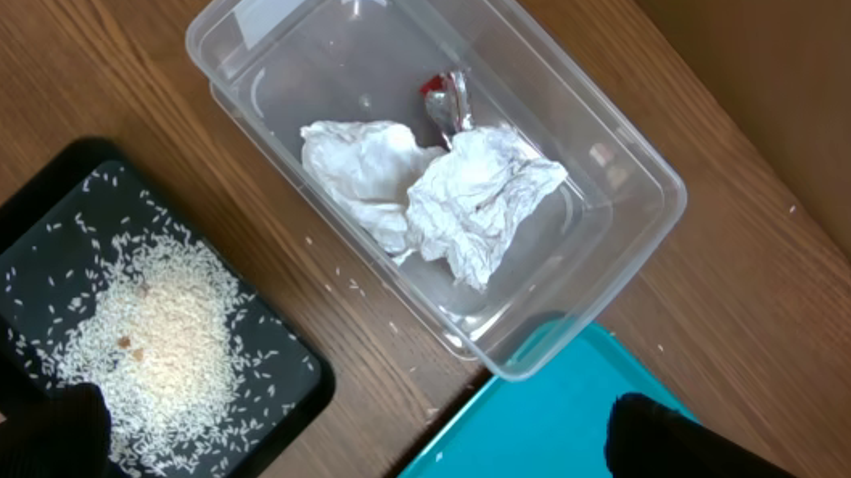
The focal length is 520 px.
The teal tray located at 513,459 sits 39.2 cm from the gripper's fingertips.
